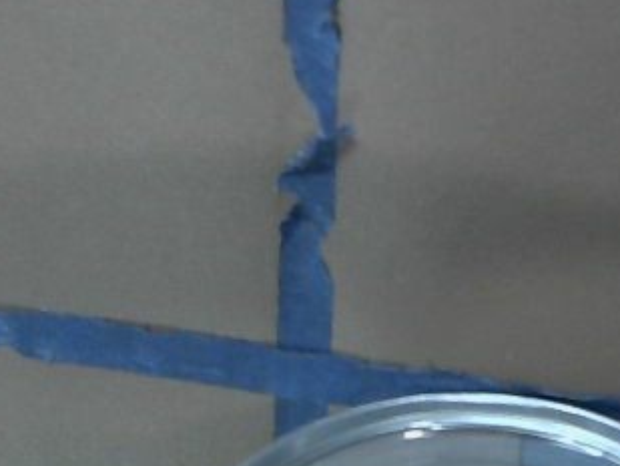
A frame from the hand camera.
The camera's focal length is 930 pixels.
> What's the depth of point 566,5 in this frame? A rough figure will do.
14 centimeters.
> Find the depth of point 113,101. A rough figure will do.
16 centimeters.
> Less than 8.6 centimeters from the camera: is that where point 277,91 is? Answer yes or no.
No.
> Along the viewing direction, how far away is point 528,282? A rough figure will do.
15 centimeters.
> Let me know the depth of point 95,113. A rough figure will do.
17 centimeters.
